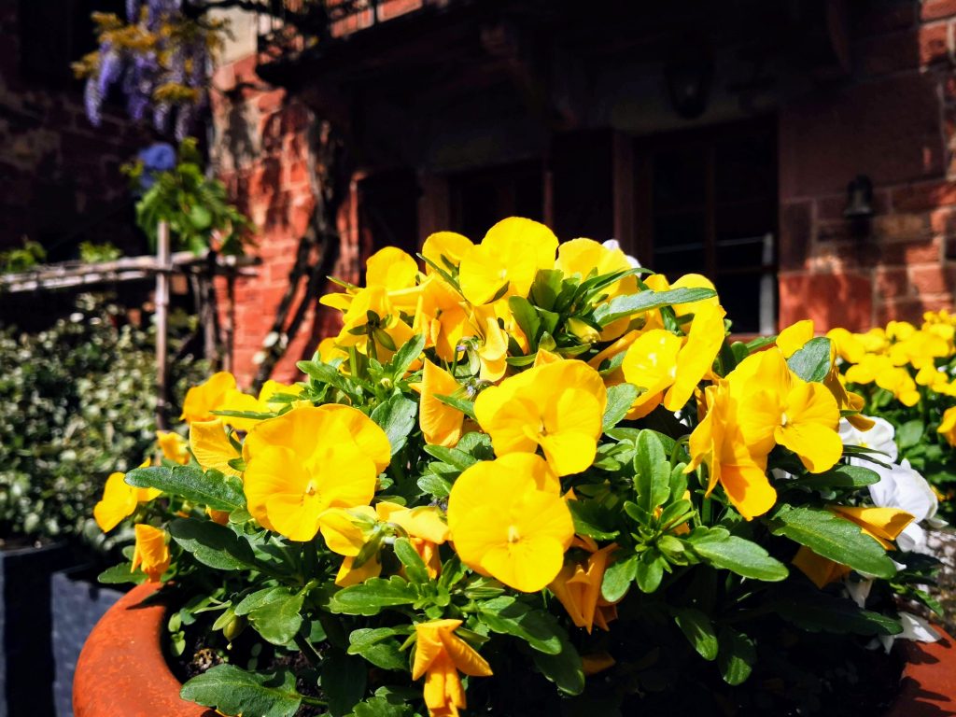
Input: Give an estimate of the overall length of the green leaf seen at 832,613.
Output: approximately 56 millimeters
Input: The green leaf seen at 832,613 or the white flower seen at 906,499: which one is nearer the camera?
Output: the green leaf
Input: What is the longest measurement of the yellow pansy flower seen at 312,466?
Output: approximately 58 millimeters
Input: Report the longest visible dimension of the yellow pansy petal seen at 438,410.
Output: approximately 35 millimeters
